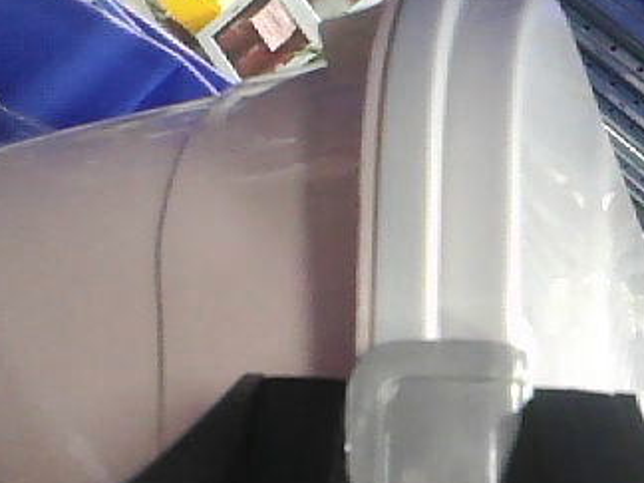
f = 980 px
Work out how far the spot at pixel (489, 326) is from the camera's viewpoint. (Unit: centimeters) approximately 10.4 centimeters
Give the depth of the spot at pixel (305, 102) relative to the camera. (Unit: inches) approximately 5.8 inches
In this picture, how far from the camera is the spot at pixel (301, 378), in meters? approximately 0.111 meters
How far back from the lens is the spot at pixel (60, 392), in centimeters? approximately 14.3 centimeters
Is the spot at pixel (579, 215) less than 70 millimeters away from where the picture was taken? no
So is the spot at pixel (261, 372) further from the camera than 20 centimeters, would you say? no
